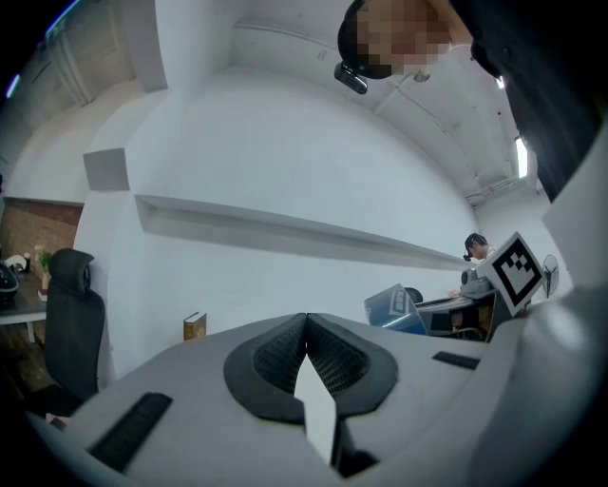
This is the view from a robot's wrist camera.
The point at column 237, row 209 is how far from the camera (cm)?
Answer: It's roughly 59.2cm from the lens.
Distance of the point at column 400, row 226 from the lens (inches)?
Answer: About 35.4in from the camera.
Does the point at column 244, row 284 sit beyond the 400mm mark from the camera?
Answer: Yes
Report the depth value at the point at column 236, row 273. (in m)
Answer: Roughly 0.657m from the viewpoint.
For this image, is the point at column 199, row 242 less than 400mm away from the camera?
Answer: No
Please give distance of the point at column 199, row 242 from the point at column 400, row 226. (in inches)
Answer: About 48.6in apart.
